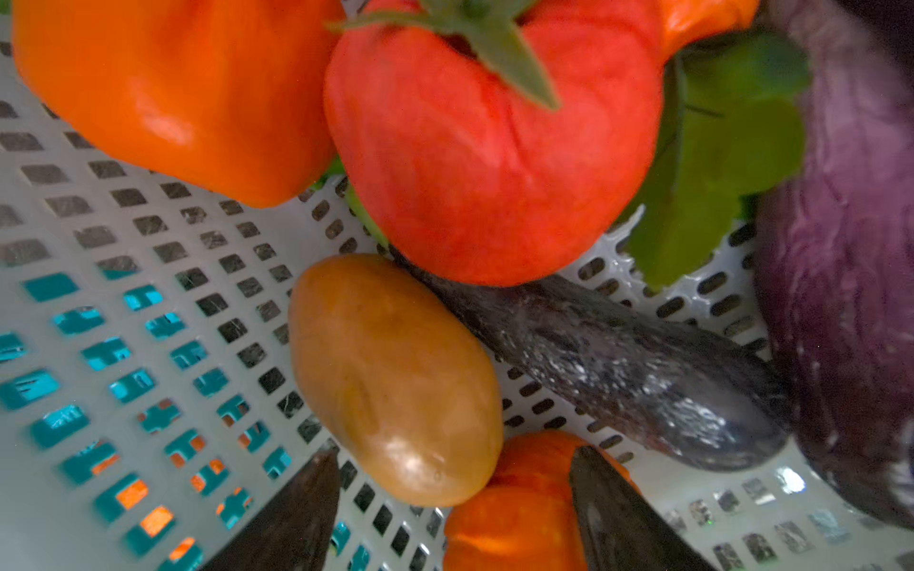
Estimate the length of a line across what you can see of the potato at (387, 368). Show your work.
Actual span ~ 8.5 cm
Endpoints: (303, 272), (486, 481)
Apparent span = sqrt((486 - 303)**2 + (481 - 272)**2) = 278 px
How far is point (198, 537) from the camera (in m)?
0.083
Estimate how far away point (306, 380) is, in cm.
9.9
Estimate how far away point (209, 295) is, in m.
0.109
